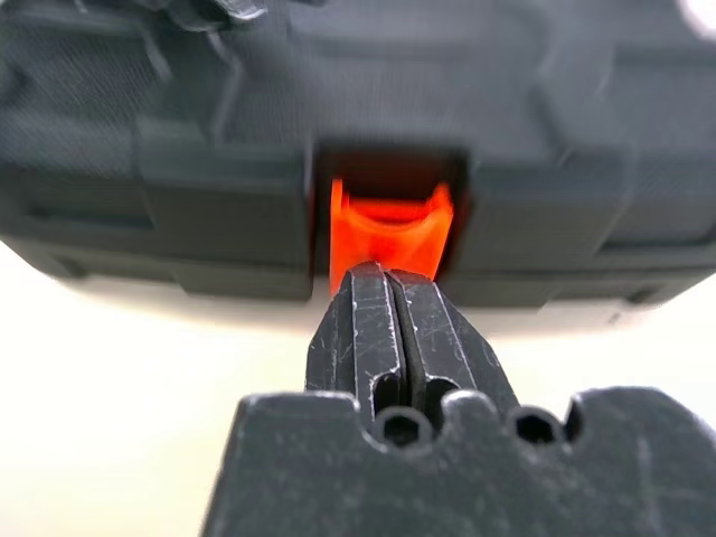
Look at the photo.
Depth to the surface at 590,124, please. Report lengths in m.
0.100 metres
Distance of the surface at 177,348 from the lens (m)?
0.125 metres
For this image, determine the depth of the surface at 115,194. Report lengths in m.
0.098 metres
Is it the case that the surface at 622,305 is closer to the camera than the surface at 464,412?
no
